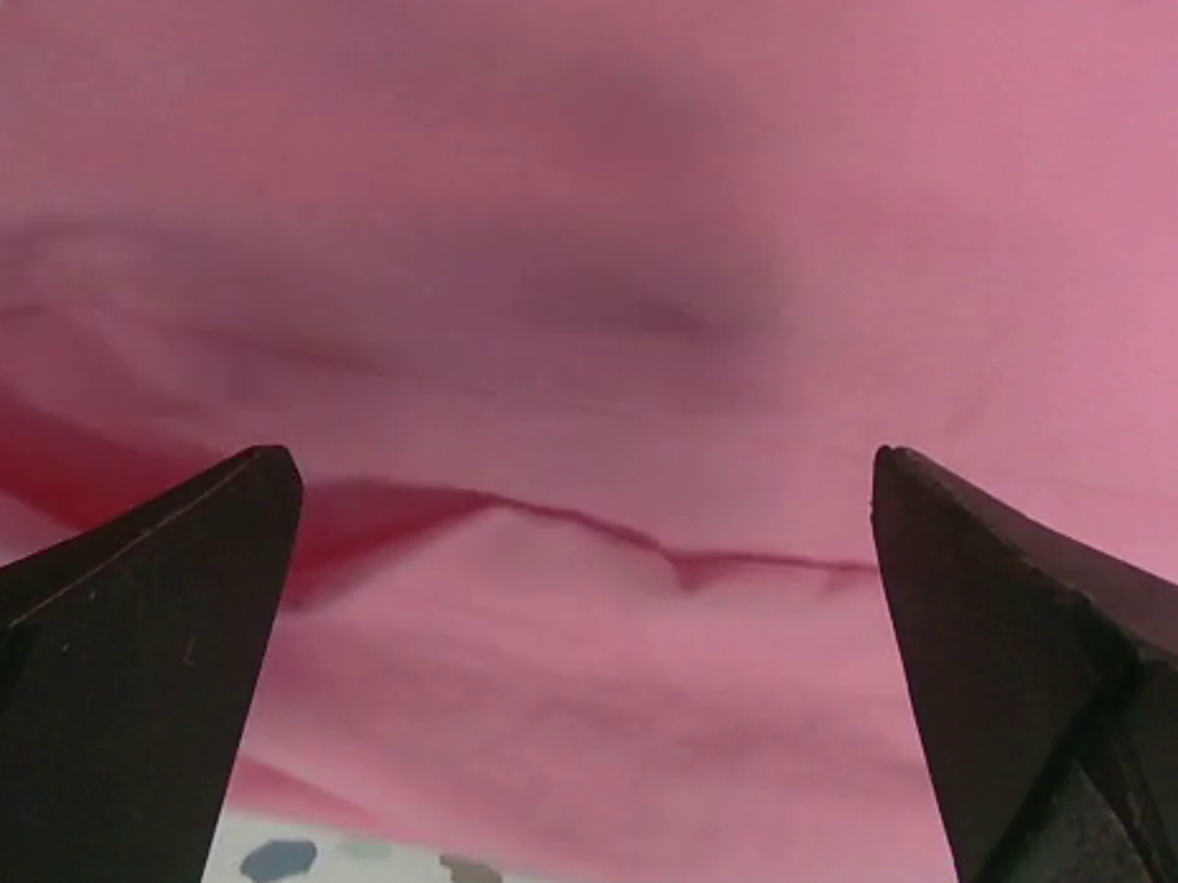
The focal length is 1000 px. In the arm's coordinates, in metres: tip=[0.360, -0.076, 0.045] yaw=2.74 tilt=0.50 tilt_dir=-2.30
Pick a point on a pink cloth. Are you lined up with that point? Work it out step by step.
Pink cloth: pixel (581, 115)
Going straight down, the gripper lands at: (552, 366)
Error right in the picture ~ 0.006 m
Error up in the picture ~ 0.046 m
Picture right, in the arm's axes = (cos(yaw), sin(yaw)) = (cos(2.74), sin(2.74)) = (-0.920, 0.391)
Picture up, in the arm's axes = (-sin(yaw), cos(yaw)) = (-0.391, -0.920)
Move = error right * picture right + error up * picture up = 0.006 * (-0.920, 0.391) + 0.046 * (-0.391, -0.920) = (-0.024, -0.040) m
New position = tip + move = (0.360, -0.076) + (-0.024, -0.040) = (0.336, -0.116) m
Length of the move = sqrt((-0.024)**2 + (-0.040)**2) = 0.047 m
Lined up (within 0.02 m)? 0.047 >= 0.02, so no
